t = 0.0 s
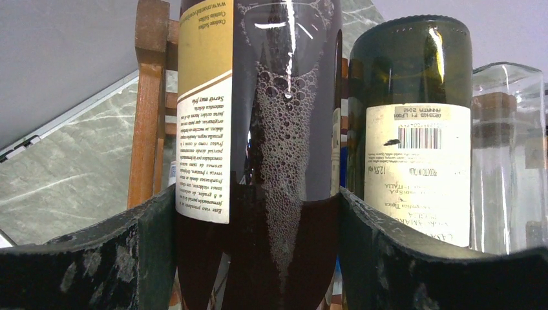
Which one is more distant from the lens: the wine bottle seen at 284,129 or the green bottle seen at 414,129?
the green bottle
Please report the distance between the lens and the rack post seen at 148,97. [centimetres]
15.6 centimetres
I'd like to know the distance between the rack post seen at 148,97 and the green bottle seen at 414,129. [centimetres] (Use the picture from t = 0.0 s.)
14.9 centimetres
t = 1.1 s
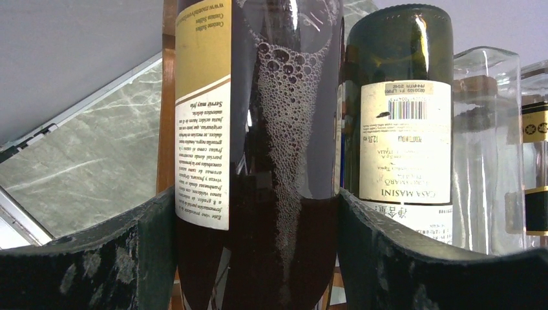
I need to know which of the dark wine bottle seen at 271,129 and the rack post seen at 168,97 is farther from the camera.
the rack post
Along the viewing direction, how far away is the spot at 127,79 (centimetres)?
40.3 centimetres
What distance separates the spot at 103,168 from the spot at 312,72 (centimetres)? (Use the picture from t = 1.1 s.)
37.0 centimetres
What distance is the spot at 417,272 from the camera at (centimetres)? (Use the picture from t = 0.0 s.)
6.2 centimetres
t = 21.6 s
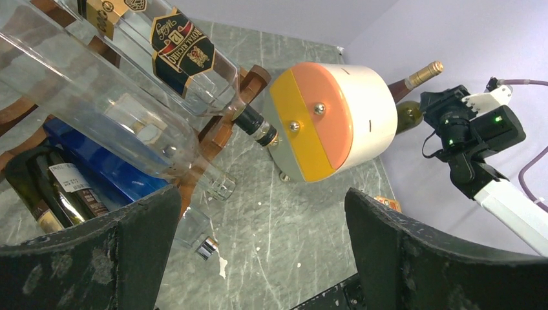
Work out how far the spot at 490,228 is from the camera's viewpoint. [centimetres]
72.1 centimetres
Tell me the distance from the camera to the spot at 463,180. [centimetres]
50.8 centimetres
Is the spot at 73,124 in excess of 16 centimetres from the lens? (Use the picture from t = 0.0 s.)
yep
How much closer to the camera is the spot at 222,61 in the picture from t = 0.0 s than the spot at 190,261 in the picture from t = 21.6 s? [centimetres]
39.3 centimetres
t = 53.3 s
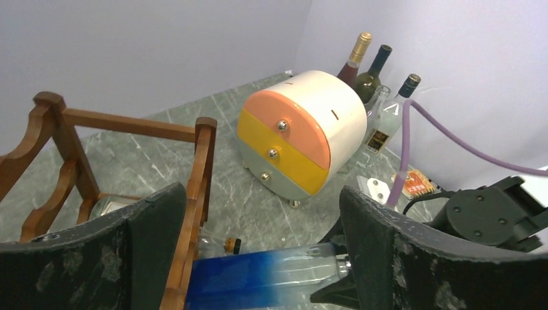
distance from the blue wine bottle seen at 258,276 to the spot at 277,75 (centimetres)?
79.7 centimetres
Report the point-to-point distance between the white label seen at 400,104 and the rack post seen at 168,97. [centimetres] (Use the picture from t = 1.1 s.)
14.8 centimetres
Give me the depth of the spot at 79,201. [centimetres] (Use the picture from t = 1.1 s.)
35.9 centimetres
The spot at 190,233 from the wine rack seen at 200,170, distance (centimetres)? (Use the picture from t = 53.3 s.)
8.8 centimetres
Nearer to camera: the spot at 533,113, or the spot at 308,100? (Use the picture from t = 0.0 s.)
the spot at 308,100
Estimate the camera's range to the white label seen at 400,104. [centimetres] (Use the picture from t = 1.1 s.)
17.7 centimetres
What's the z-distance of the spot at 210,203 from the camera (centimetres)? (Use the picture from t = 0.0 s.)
10.3 centimetres
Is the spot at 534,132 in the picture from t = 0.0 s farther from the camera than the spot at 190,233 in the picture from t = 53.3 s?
nope
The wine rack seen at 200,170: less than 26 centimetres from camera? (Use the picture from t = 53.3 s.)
nope
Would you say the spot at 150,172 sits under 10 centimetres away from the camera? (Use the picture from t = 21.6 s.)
nope
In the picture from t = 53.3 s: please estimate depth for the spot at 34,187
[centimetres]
54.7 centimetres
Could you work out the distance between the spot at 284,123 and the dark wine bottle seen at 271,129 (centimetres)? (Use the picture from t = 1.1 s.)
0.5 centimetres
